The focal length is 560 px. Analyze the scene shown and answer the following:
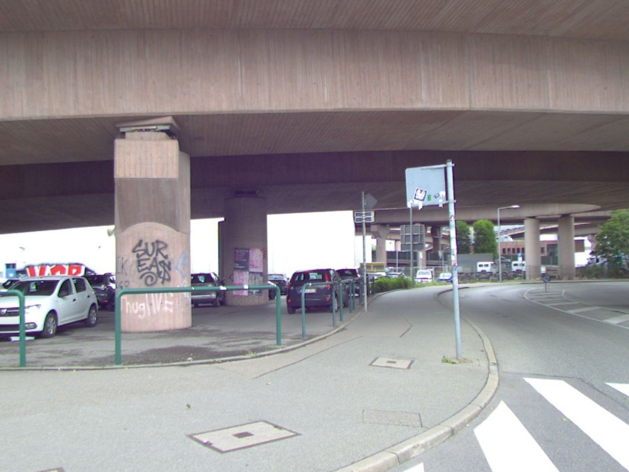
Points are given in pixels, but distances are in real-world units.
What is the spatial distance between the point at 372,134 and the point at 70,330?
10.2 m

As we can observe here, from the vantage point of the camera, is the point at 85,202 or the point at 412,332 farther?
the point at 85,202

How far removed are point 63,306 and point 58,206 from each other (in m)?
13.0

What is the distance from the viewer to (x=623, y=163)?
3410 centimetres

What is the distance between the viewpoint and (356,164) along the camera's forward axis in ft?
85.5

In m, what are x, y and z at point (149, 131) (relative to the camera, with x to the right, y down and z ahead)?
(-3.93, -2.39, 12.98)

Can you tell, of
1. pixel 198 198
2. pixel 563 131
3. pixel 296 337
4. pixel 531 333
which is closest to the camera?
pixel 296 337

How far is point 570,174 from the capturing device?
31477 mm

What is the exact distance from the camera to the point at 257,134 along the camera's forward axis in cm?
1537

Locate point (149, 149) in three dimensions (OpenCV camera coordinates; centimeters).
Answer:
(-391, -196, 1286)

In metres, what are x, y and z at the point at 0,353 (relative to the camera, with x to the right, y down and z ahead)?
(-5.40, 1.95, 9.05)

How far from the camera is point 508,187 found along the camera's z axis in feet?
108

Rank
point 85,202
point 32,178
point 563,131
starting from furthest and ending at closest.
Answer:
point 85,202 → point 32,178 → point 563,131

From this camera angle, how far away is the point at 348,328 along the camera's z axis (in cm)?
1262

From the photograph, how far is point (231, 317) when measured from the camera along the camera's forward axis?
686 inches

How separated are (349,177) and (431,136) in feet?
27.8

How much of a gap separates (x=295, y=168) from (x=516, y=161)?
12.0 m

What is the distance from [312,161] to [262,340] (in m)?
15.9

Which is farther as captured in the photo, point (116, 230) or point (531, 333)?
point (116, 230)

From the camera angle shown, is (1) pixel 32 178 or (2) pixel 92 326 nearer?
(2) pixel 92 326

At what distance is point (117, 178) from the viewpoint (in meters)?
12.7

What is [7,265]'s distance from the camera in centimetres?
4687

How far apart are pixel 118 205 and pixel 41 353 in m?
5.17
